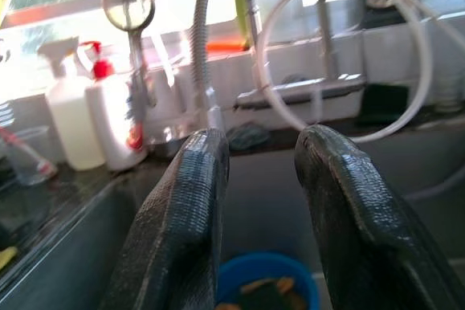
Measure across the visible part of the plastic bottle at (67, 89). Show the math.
Real span ≈ 20.1 cm
Opposite edges: (60, 41), (81, 170)
Apparent span = sqrt((81 - 60)^2 + (170 - 41)^2) = 131 px
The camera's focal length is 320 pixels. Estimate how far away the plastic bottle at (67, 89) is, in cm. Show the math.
Depth = focal length * real span / apparent span = 320 * 20.1 / 131 = 49.1 cm
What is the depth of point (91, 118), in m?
0.455
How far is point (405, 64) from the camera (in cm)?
46.8
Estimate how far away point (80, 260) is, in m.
0.348
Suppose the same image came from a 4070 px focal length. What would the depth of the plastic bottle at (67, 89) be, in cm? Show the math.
Depth = focal length * real span / apparent span = 4070 * 20.1 / 131 = 624.5 cm
